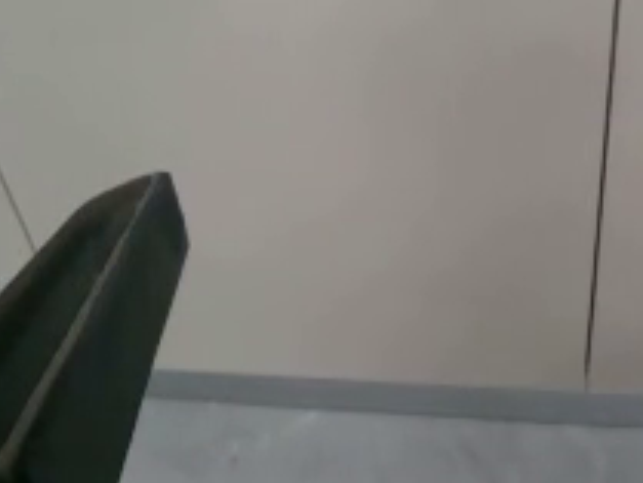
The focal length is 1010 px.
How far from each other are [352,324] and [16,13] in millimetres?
300

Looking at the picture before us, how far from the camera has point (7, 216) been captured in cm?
71.3

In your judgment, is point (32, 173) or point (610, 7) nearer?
point (610, 7)

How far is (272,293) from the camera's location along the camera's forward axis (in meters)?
0.716

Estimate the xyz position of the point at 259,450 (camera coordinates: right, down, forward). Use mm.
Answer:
(-52, 179, 859)

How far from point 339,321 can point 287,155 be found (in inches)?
6.00

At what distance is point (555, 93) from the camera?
552 mm

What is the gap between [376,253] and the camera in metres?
0.670

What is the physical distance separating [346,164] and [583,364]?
24.1 centimetres

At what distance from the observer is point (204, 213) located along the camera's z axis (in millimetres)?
677

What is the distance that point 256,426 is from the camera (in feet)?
2.880

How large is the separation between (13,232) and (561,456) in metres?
0.458

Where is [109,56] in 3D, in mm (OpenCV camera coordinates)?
(-122, -106, 602)

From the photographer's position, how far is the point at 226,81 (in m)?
0.596

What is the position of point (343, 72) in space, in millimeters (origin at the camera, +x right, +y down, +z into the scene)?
(12, -96, 573)

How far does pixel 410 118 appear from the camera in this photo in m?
0.587

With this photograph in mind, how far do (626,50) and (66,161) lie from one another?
0.360 metres

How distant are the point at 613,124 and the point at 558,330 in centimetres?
18.6

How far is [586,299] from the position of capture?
0.663m
